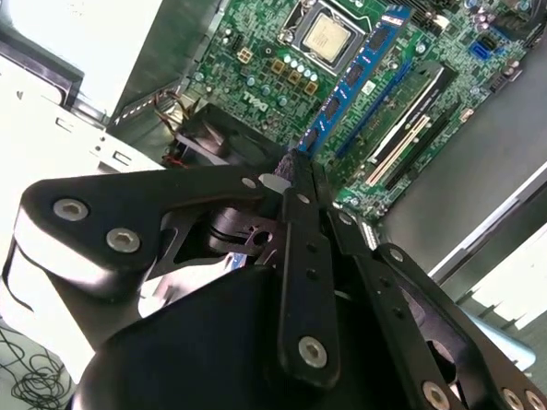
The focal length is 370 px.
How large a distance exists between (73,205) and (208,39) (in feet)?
0.974

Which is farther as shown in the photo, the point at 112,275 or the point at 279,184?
the point at 279,184

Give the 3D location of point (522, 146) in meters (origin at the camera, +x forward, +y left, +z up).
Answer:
(0.268, -0.186, 0.044)

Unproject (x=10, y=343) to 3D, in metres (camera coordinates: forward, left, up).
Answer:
(1.579, 1.139, -0.600)

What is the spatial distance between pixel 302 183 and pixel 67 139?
161 mm

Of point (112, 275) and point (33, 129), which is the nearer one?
point (112, 275)

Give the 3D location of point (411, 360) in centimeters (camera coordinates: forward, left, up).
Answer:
(7.2, -2.7, -3.1)

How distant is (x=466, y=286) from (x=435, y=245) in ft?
0.159

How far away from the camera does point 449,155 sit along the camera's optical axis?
34.7cm

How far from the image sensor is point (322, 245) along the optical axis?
0.098 meters

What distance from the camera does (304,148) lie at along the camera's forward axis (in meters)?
0.169

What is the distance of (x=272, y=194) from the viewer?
12.1 centimetres

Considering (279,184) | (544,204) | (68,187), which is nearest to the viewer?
(68,187)

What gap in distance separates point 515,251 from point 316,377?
0.223 m

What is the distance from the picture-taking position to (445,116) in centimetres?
33.8

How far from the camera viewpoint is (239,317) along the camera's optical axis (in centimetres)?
7.4

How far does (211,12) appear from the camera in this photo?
315mm

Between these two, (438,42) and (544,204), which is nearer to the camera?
(544,204)

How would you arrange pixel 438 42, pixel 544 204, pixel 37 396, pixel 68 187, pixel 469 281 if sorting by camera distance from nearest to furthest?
pixel 68 187, pixel 544 204, pixel 469 281, pixel 438 42, pixel 37 396

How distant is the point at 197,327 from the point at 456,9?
33.1 centimetres

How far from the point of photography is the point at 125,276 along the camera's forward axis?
0.069 metres

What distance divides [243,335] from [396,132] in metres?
0.255

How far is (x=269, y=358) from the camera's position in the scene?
2.56 inches
